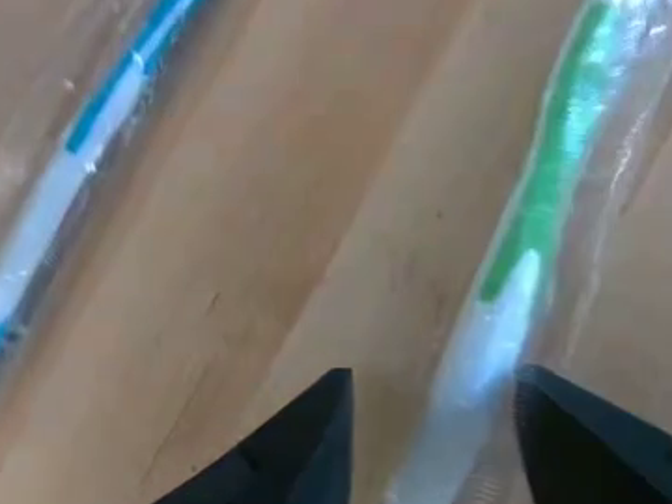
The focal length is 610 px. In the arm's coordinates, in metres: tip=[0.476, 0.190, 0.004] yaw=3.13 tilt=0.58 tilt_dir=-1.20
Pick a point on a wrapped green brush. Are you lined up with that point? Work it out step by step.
Wrapped green brush: at (514, 273)
Where the gripper would land: (449, 398)
Gap right in the image ≈ 0.012 m
Gap up in the image ≈ 0.022 m
Image right, in the arm's axes = (cos(yaw), sin(yaw)) = (cos(3.13), sin(3.13)) = (-1.000, 0.012)
Image up, in the arm's axes = (-sin(yaw), cos(yaw)) = (-0.012, -1.000)
Move = gap right × image right + gap up × image up = 0.012 × (-1.000, 0.012) + 0.022 × (-0.012, -1.000) = (-0.012, -0.022) m
New position = tip + move = (0.476, 0.190) + (-0.012, -0.022) = (0.464, 0.168) m
Distance to move = √((-0.012)² + (-0.022)²) = 0.025 m
Lined up (within 0.02 m)? 0.025 ≥ 0.02, so no
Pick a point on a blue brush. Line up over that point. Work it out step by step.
Blue brush: at (77, 172)
Where the gripper would land: (449, 398)
Gap right in the image ≈ -0.081 m
Gap up in the image ≈ 0.048 m
Image right, in the arm's axes = (cos(yaw), sin(yaw)) = (cos(3.13), sin(3.13)) = (-1.000, 0.012)
Image up, in the arm's axes = (-sin(yaw), cos(yaw)) = (-0.012, -1.000)
Move = gap right × image right + gap up × image up = -0.081 × (-1.000, 0.012) + 0.048 × (-0.012, -1.000) = (0.080, -0.049) m
New position = tip + move = (0.476, 0.190) + (0.080, -0.049) = (0.556, 0.141) m
Distance to move = √(0.080² + (-0.049)²) = 0.094 m
Lined up already (within 0.02 m)? 0.094 ≥ 0.02, so no
